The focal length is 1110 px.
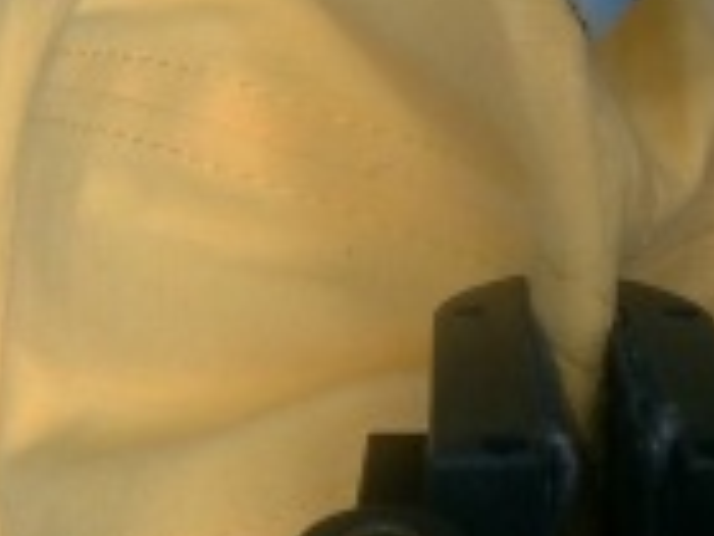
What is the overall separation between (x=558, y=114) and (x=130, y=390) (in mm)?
68

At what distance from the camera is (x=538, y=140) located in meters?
0.11

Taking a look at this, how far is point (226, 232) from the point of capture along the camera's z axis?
0.458 ft

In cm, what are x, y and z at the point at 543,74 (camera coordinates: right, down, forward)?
(1.8, -1.9, 10.8)

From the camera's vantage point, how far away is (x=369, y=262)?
0.427 feet

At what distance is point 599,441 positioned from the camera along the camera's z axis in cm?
9.8

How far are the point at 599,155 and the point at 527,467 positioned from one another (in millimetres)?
41

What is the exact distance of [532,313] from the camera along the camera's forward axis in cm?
10.6

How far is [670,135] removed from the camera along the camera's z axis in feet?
0.45

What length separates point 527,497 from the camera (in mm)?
77

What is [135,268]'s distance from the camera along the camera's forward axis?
0.15 meters

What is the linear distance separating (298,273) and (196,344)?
1.7cm

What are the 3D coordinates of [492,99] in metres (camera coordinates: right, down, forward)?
(0.014, -0.017, 0.116)

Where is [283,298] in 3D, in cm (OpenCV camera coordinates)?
(-0.9, 0.4, 13.4)

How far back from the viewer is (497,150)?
11.8 centimetres
